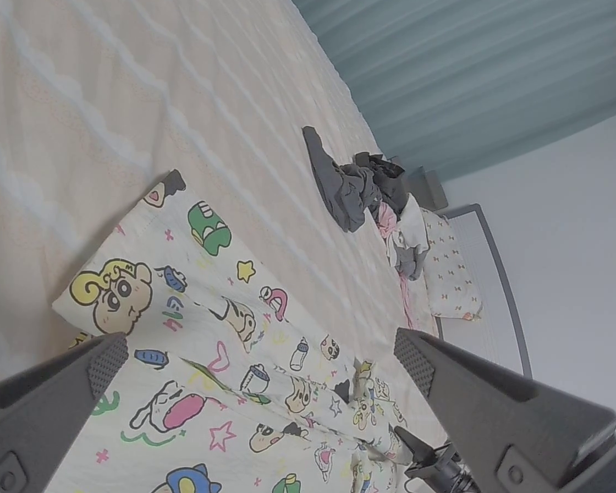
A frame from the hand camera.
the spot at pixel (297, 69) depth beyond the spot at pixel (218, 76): 287 mm
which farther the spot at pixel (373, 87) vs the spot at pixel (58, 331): the spot at pixel (373, 87)
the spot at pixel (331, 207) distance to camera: 509 mm
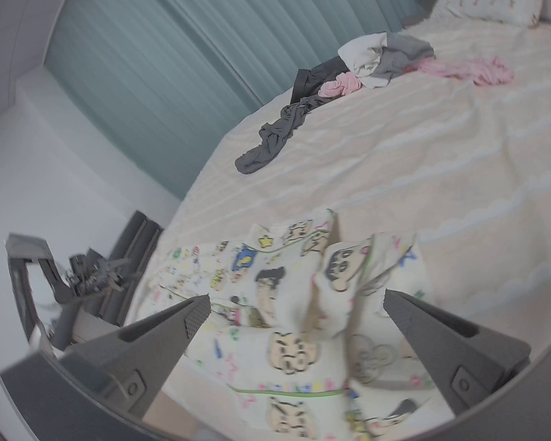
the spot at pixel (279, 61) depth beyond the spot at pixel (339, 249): 936 mm
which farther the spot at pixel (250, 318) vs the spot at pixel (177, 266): the spot at pixel (177, 266)
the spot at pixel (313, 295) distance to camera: 144 mm
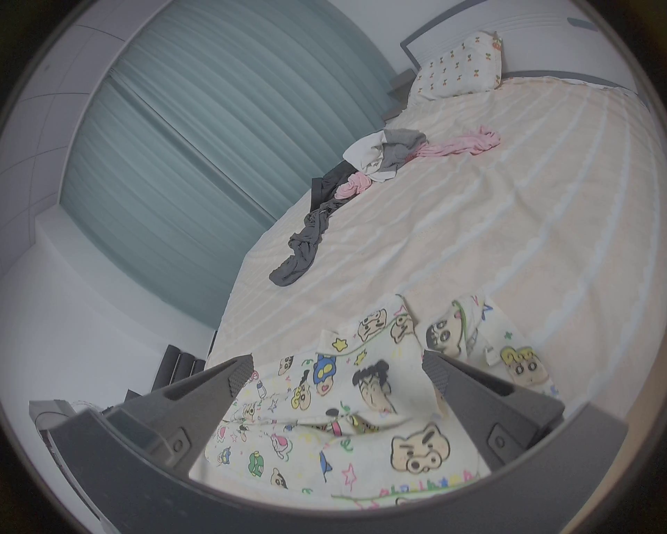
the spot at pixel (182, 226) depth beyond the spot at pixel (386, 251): 1031 mm
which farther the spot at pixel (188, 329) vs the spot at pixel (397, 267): the spot at pixel (188, 329)
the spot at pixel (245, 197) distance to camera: 1367 mm
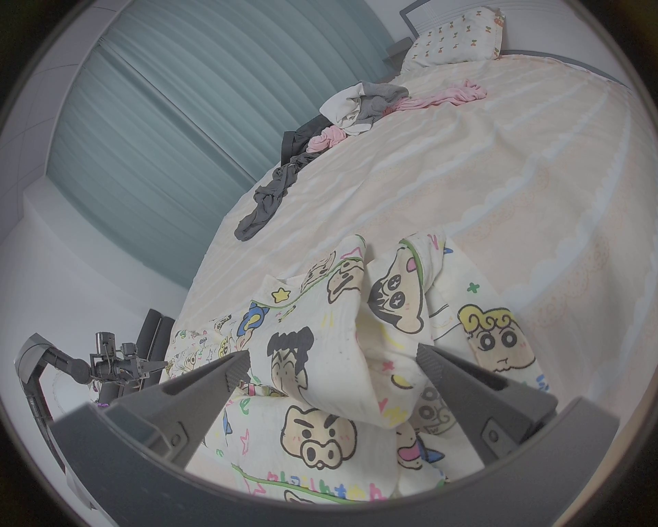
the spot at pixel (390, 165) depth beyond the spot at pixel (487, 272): 129 mm
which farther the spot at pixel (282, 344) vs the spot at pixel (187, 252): the spot at pixel (187, 252)
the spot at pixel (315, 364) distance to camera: 86 mm
